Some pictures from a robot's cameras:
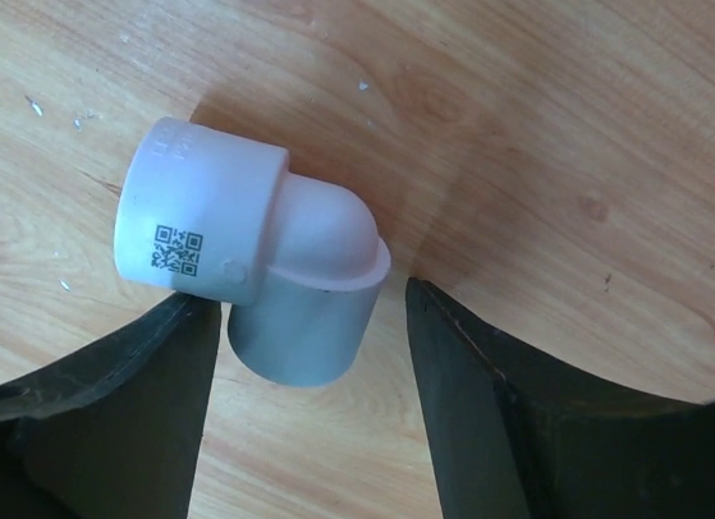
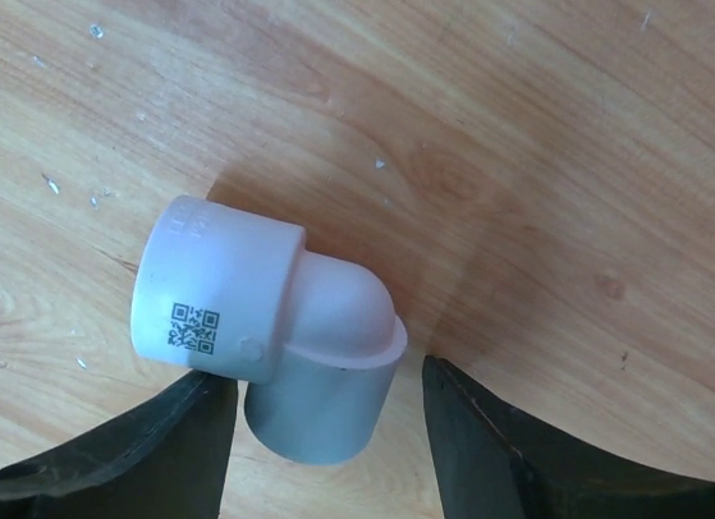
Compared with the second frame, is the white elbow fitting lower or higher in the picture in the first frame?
Higher
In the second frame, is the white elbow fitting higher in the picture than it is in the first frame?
No
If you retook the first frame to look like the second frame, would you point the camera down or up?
Up
